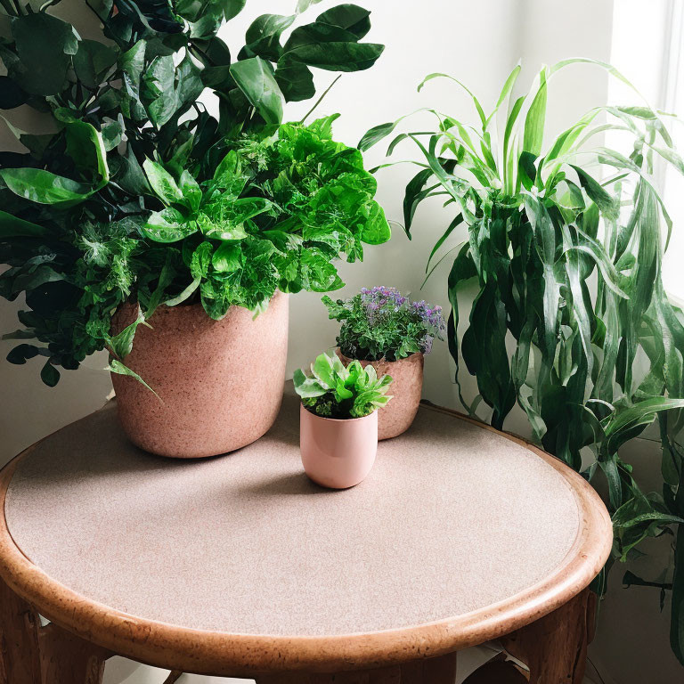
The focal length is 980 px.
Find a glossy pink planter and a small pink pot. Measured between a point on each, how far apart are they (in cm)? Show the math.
Glossy pink planter: pixel (202, 378), depth: about 131.3 cm
Small pink pot: pixel (398, 392), depth: about 146.6 cm
Offset in the image plane: about 27.1 cm
Depth offset = 146.6 - 131.3 = 15.3 cm
Total distance = sqrt(offset in the image plane^2 + depth offset^2) = sqrt(27.1^2 + 15.3^2) = 31.1 cm
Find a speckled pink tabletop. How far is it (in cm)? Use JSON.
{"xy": [290, 528], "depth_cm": 124.1}
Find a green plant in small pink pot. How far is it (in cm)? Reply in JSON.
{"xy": [388, 345], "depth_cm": 146.1}
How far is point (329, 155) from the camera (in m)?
1.26
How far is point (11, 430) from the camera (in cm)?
161.6
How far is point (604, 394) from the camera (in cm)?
149.7
